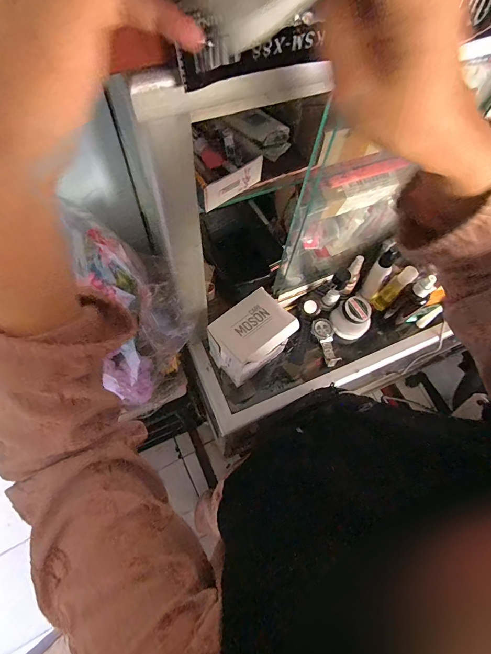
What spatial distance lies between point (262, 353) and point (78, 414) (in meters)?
0.321

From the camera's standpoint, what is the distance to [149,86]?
0.240m

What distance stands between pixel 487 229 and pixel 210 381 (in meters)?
0.514

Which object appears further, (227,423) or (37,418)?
(227,423)

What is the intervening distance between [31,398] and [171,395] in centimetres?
61.0

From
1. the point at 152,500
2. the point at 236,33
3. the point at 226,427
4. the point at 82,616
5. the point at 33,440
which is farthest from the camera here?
the point at 226,427

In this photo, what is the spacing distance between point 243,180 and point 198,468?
1.286m

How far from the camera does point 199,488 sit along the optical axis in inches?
54.14

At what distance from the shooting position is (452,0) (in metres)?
0.119

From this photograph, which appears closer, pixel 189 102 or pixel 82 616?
pixel 82 616

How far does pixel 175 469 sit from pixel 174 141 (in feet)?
4.377

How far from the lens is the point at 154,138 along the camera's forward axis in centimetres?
28.0

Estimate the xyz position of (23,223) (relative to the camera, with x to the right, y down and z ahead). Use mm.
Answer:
(-107, -50, 160)

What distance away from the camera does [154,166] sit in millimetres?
303

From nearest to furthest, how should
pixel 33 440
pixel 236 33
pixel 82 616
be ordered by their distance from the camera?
1. pixel 236 33
2. pixel 82 616
3. pixel 33 440

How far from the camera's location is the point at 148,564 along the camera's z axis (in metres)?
0.213

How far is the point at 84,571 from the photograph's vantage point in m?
0.210

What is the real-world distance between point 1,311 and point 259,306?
413mm

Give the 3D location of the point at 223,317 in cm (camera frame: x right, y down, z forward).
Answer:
(-3.6, -1.5, 55.3)

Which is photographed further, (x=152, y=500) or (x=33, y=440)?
(x=152, y=500)

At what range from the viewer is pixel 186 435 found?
146.0cm

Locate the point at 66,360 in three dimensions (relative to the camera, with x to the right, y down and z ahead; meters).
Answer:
(-0.111, 0.021, 0.206)

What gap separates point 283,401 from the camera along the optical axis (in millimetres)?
661
